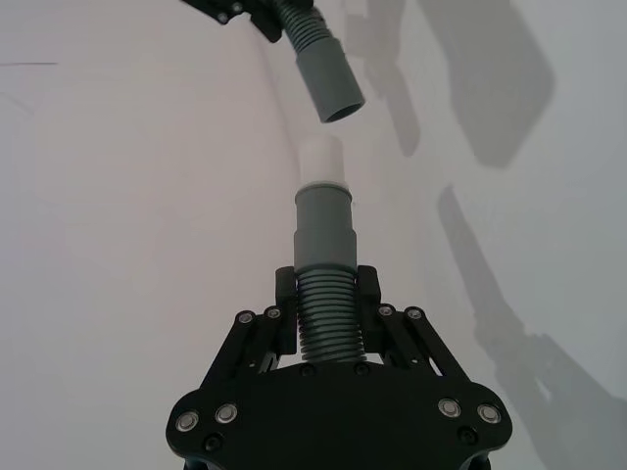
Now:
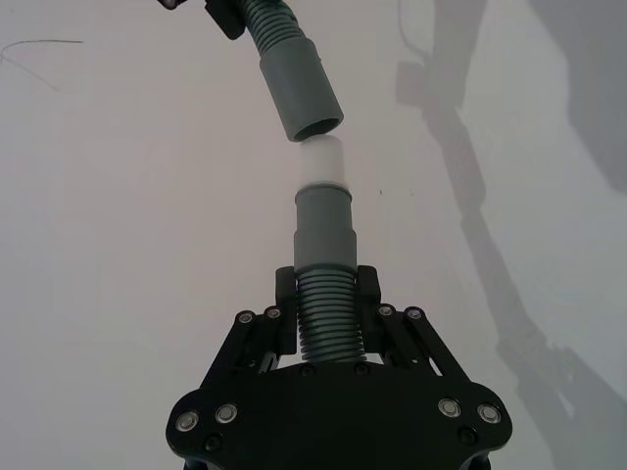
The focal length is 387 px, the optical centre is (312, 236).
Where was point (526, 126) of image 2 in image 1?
[450, 152]
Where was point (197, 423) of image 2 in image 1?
on the gripper
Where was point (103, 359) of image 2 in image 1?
[76, 395]
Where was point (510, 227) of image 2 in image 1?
[446, 247]
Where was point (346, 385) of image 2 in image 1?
on the gripper
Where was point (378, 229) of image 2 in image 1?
hidden
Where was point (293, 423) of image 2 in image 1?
on the gripper
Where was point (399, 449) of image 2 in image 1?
on the gripper
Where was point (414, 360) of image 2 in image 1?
on the gripper
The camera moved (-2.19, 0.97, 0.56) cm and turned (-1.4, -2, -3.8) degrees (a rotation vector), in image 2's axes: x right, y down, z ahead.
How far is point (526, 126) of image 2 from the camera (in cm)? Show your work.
Same point in image 1: (450, 152)
Lens distortion: small
With the camera's turn undone = (450, 152) rotated by (1.4, 2, 3.8) degrees = (472, 151)
Disparity in x = 472 - 526 = -54 px
Pixels from centre = 472 - 312 = 160 px
Depth = (focal length * move right - pixels from centre * move ahead) / disparity = (387 * (-2.19) - 160 * 0.56) / (-54) = (-847.53 - 89.6) / (-54) = -937.13 / (-54) = 17.4 cm
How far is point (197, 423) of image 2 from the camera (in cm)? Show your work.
Same point in image 1: it moves with the camera, so can't triangulate
Estimated depth: about 9.2 cm
